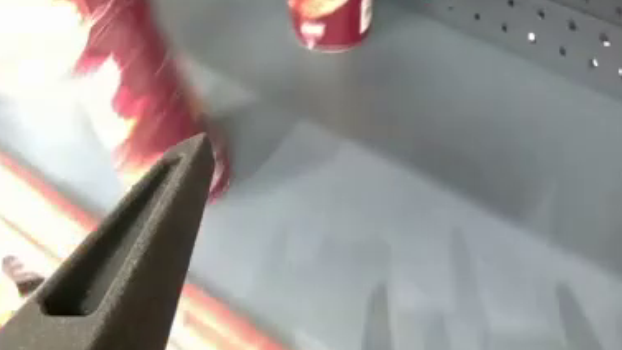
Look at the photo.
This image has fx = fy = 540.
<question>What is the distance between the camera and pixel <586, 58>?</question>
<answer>I'd say 38.8 centimetres.</answer>
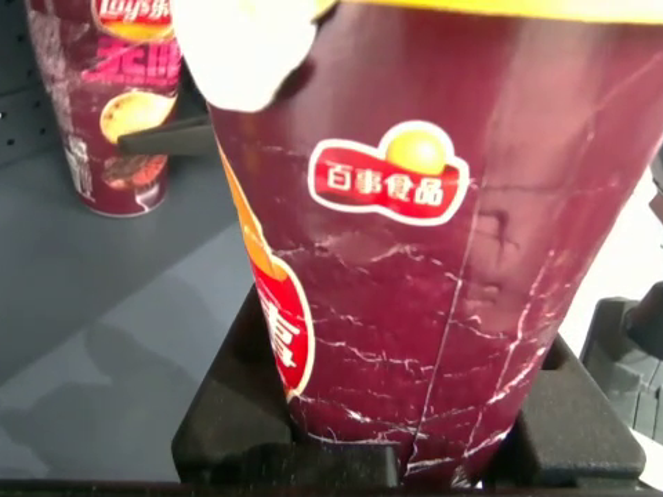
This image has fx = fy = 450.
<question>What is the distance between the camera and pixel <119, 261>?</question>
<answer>I'd say 32.3 centimetres.</answer>
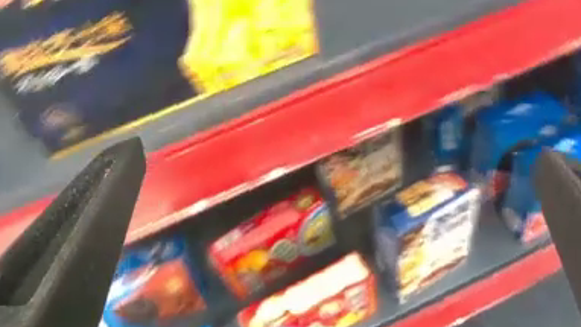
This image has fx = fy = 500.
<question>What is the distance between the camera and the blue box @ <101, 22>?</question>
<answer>I'd say 22.1 centimetres.</answer>
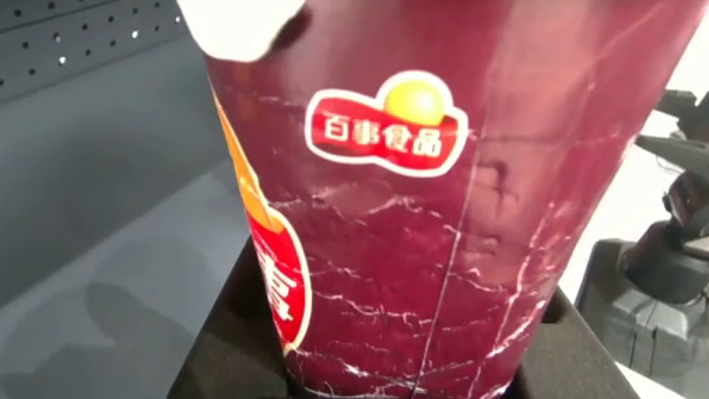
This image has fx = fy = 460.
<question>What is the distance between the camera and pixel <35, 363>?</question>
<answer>I'd say 23.7 centimetres.</answer>
